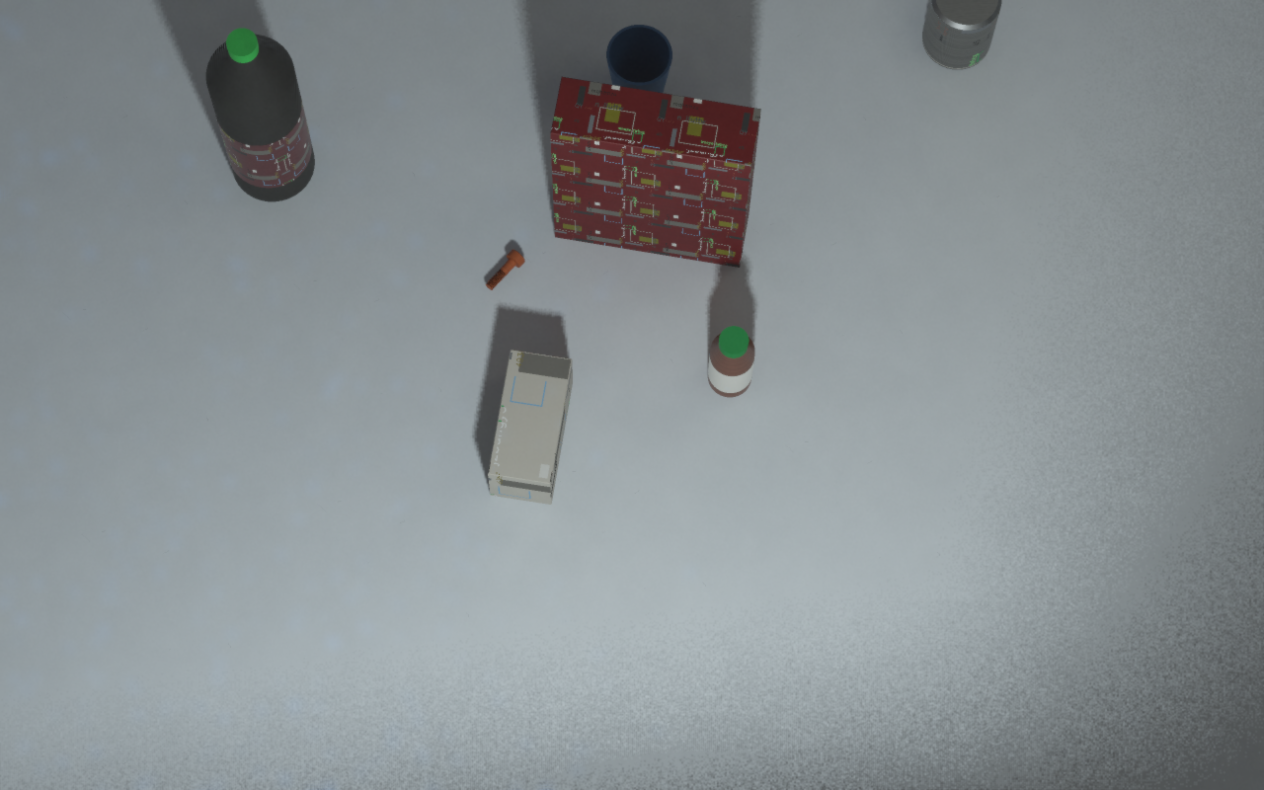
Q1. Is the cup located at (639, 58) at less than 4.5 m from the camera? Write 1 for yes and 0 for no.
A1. 1

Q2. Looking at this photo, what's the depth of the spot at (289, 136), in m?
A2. 3.26

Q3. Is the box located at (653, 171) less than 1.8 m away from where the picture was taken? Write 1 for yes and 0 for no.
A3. 0

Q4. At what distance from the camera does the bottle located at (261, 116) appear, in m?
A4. 3.18

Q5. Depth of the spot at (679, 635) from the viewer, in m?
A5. 3.25

